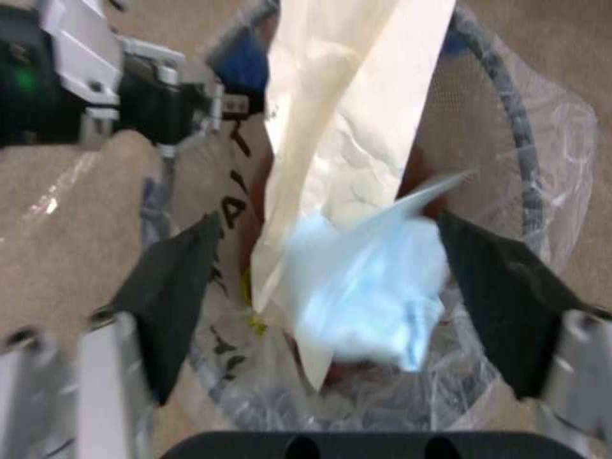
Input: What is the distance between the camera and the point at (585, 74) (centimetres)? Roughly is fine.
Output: Close to 78 centimetres.
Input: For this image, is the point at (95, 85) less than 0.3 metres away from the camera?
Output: Yes
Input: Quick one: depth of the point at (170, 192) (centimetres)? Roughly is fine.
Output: It's roughly 21 centimetres from the lens.
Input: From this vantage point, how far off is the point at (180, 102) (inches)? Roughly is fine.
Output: About 7 inches.
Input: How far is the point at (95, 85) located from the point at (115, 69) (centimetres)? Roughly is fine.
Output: Best guess: 1 centimetre.
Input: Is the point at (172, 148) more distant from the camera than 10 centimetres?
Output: Yes
